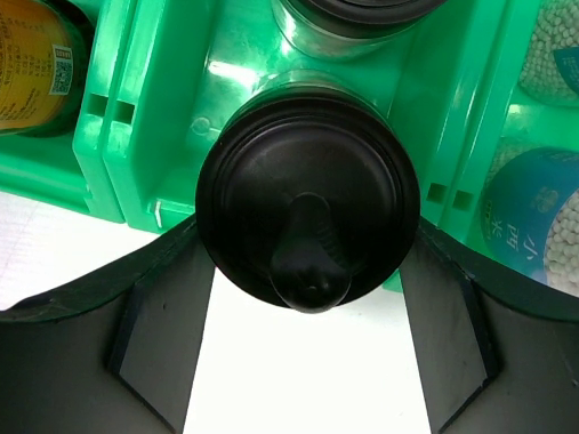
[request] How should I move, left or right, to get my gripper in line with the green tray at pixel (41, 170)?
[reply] left
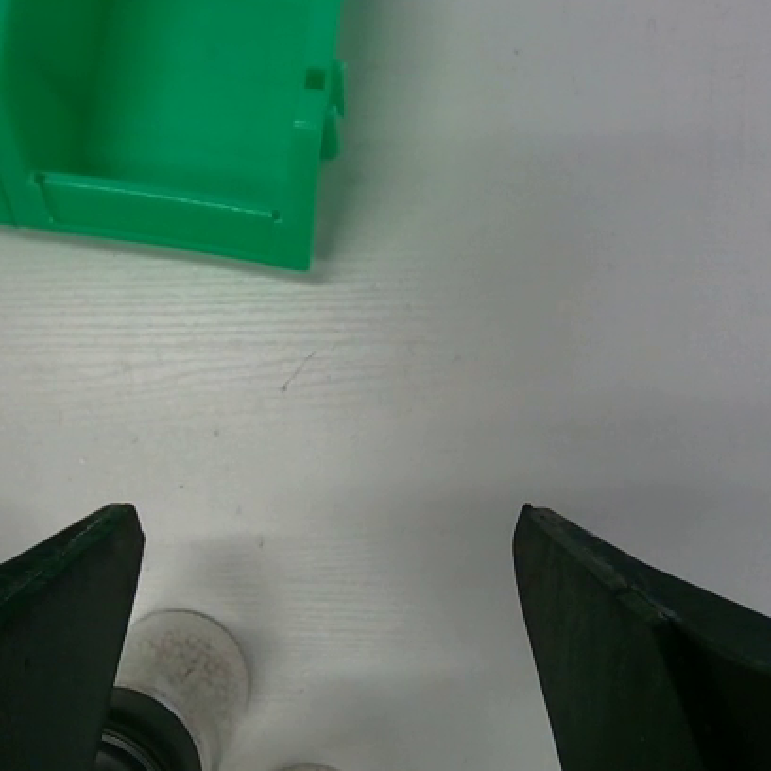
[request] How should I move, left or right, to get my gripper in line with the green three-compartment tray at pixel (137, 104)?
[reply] left
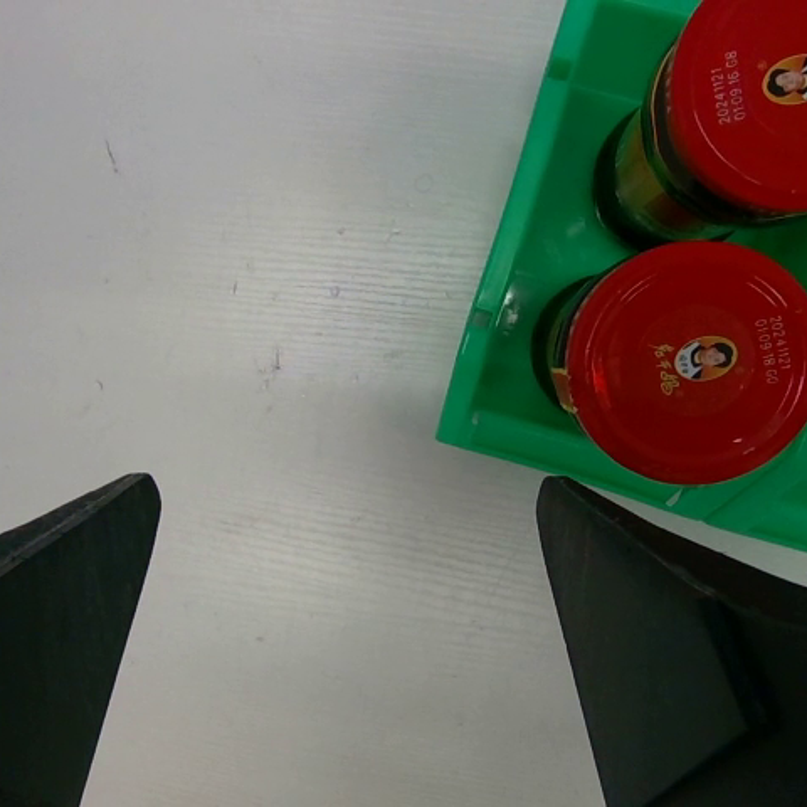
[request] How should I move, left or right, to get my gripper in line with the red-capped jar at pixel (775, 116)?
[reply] right
